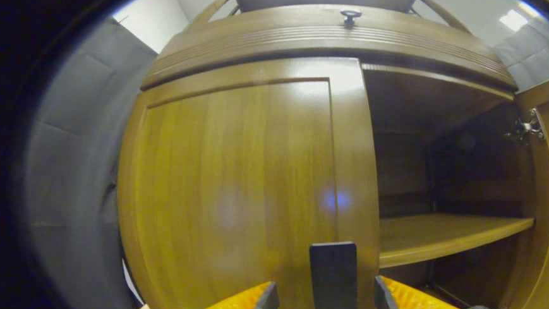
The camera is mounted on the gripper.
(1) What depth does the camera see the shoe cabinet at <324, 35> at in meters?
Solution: about 0.204 meters
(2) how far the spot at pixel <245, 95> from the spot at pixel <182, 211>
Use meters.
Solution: about 0.137 meters
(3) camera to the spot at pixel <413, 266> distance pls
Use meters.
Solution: about 0.389 meters
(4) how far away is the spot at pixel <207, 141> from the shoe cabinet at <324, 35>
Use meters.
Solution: about 0.190 meters
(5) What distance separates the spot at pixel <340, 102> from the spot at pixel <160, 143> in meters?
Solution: about 0.189 meters
